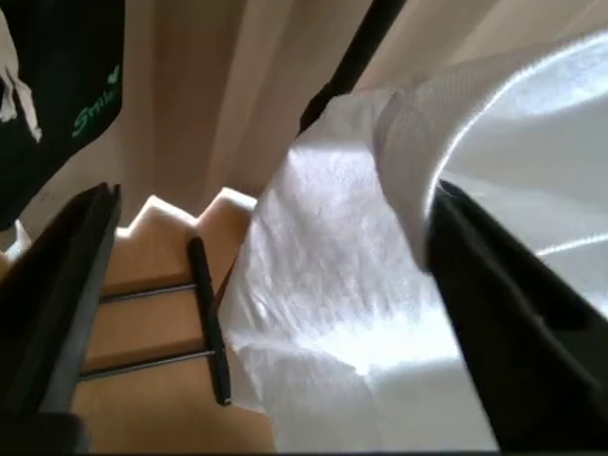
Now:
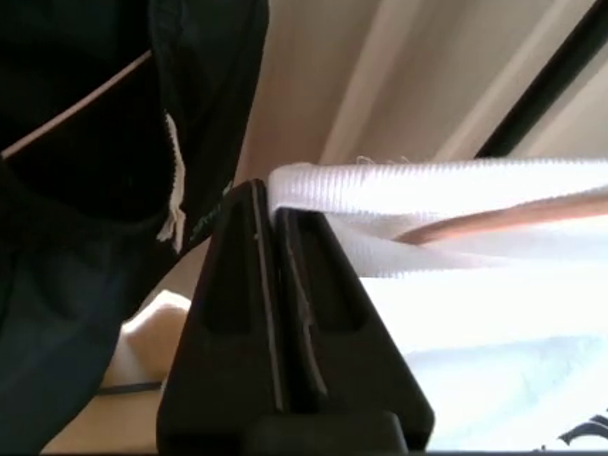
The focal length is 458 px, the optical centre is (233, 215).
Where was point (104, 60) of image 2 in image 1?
out of view
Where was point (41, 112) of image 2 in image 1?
out of view
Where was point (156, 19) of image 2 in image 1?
out of view
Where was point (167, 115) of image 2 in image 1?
out of view
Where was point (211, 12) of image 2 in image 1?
out of view
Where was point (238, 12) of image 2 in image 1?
out of view
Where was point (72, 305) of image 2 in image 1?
out of view
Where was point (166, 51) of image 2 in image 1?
out of view
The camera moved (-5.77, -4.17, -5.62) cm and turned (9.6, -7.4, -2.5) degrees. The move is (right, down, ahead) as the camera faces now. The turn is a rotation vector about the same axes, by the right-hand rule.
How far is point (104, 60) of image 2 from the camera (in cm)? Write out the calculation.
Same point in image 1: out of view, so can't triangulate
Depth ≈ 29.3 cm
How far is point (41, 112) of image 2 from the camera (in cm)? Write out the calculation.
Same point in image 1: out of view, so can't triangulate
Depth ≈ 27.1 cm
